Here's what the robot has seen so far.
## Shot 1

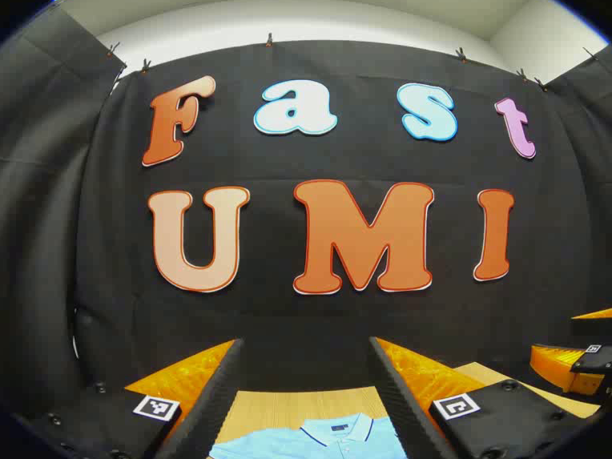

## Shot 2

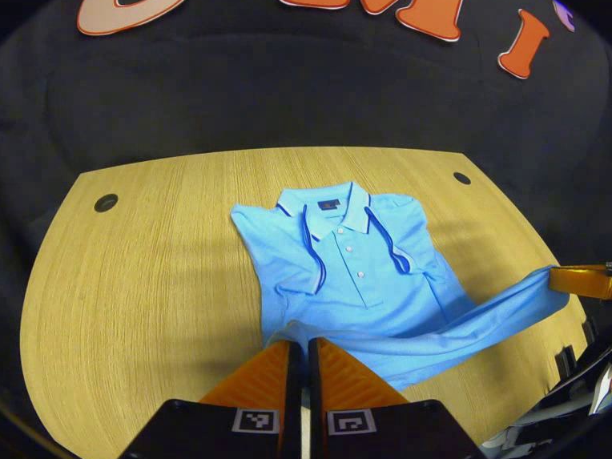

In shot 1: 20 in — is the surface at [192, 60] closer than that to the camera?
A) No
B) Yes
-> A
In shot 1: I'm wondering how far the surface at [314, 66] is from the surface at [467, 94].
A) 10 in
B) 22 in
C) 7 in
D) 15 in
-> B
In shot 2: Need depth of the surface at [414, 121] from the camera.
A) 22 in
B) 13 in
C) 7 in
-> A
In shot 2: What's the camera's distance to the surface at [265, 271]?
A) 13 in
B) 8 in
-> A
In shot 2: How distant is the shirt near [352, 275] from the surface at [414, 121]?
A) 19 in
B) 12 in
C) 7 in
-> A
